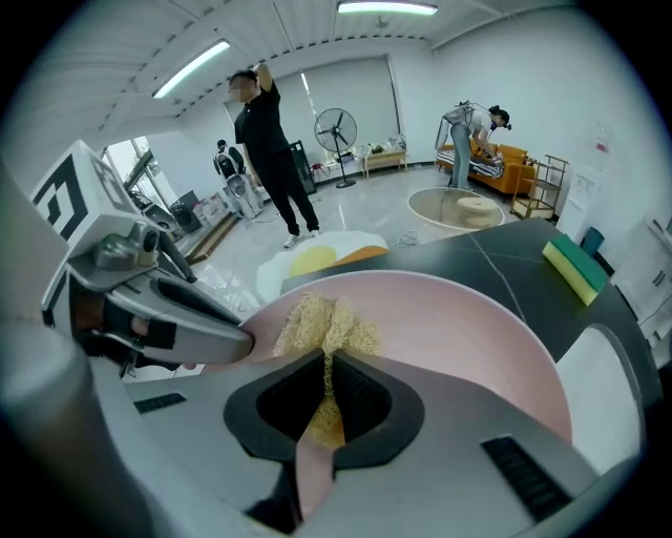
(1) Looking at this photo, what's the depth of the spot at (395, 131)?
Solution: 251.9 centimetres.
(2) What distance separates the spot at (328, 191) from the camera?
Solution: 270.5 centimetres.
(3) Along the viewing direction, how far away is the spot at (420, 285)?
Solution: 10.8 centimetres.
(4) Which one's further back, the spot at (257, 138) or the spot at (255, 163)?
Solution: The spot at (255, 163).
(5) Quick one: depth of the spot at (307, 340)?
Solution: 11.0 centimetres.
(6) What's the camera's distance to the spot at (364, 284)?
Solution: 11.8 centimetres.
